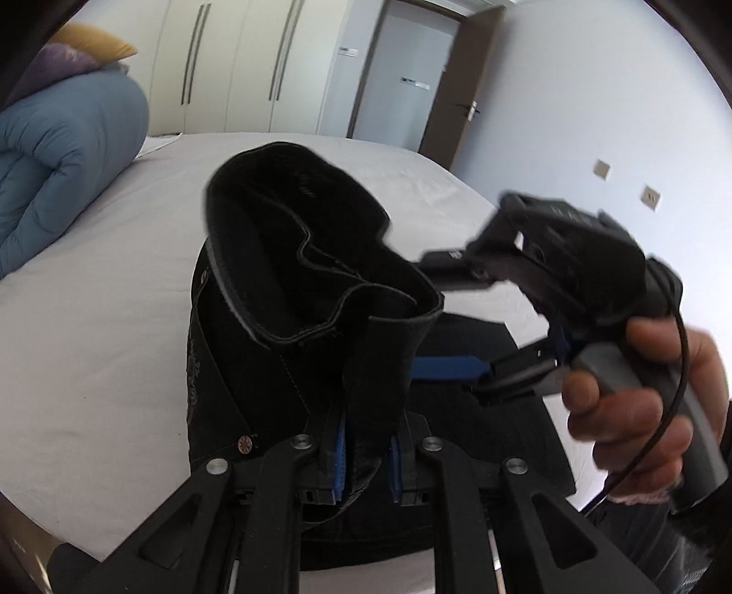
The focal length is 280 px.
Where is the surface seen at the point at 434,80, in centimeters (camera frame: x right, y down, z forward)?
(82.5, -284.4, 251.4)

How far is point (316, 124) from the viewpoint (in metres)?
2.24

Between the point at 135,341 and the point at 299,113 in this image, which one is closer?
the point at 135,341

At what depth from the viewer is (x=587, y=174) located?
1.10 meters

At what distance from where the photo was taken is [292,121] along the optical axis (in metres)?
2.16

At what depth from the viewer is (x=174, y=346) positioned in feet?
0.78

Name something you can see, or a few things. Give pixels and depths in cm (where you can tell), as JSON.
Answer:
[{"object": "black pants", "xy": [293, 255], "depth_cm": 13.4}, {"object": "brown door", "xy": [462, 87], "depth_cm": 195.5}, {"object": "white bed", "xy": [92, 343]}, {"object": "rolled blue duvet", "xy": [55, 155]}, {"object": "yellow pillow", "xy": [95, 44]}]

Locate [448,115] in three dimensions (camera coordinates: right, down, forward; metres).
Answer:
(0.812, -1.991, 2.253)

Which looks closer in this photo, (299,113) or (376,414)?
(376,414)

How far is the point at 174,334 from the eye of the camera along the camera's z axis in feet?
0.81

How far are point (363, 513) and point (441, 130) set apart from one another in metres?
3.10

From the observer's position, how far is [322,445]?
0.264ft

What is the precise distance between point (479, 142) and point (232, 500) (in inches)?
106.28

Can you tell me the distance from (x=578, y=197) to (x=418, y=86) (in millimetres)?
2559

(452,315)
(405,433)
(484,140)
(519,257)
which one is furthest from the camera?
(484,140)

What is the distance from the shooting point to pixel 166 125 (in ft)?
6.01

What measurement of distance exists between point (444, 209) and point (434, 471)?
0.74 meters

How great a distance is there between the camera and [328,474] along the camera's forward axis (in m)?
0.07
